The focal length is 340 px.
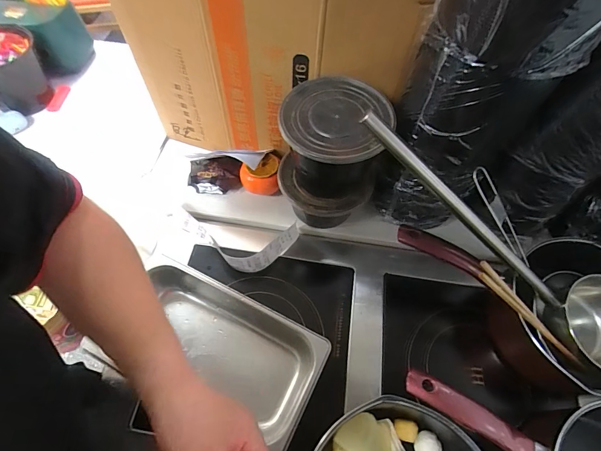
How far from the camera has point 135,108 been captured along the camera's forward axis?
1164 millimetres

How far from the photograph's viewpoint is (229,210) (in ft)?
2.21

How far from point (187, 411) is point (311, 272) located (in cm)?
56.5

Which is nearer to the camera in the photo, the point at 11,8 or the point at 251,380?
the point at 251,380

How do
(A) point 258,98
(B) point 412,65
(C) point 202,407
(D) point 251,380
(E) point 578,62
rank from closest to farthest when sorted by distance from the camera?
1. (C) point 202,407
2. (E) point 578,62
3. (B) point 412,65
4. (D) point 251,380
5. (A) point 258,98

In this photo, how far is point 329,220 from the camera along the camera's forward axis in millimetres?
656

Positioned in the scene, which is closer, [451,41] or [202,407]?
[202,407]

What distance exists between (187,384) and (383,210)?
0.47m

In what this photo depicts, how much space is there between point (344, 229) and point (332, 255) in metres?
0.09

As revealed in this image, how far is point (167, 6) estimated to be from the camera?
1.578 feet

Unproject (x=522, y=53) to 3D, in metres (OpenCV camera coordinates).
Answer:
(0.227, -0.175, 0.349)

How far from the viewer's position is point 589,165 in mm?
488

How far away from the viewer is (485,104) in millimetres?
410

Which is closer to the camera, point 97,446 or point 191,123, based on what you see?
point 97,446

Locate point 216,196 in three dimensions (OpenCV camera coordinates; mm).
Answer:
(-170, -58, 696)

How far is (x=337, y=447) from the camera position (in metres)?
0.44

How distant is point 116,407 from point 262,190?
0.43m

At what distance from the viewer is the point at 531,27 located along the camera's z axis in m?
0.33

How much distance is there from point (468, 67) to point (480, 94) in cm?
3.6

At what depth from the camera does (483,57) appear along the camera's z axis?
14.61 inches

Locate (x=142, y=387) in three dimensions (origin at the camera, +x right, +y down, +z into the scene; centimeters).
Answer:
(-13.8, 14.2, 30.0)

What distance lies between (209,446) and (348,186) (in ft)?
1.39

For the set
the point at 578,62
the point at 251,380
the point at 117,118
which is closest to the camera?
the point at 578,62
